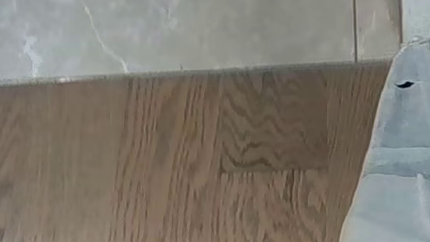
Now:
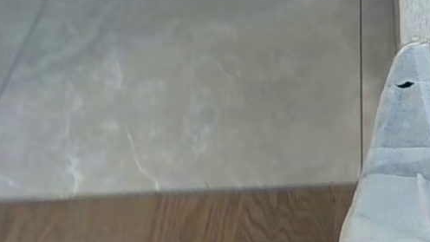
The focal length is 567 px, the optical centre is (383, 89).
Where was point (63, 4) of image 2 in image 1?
out of view
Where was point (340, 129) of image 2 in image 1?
out of view
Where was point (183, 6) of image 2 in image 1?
out of view
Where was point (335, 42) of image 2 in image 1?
out of view
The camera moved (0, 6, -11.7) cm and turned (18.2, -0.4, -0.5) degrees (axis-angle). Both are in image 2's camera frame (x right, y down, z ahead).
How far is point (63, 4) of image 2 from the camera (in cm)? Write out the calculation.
In image 1: out of view, so can't triangulate
Depth by eye ≈ 106.7 cm
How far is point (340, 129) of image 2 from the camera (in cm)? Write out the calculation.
In image 1: out of view, so can't triangulate
Depth by eye ≈ 87.7 cm
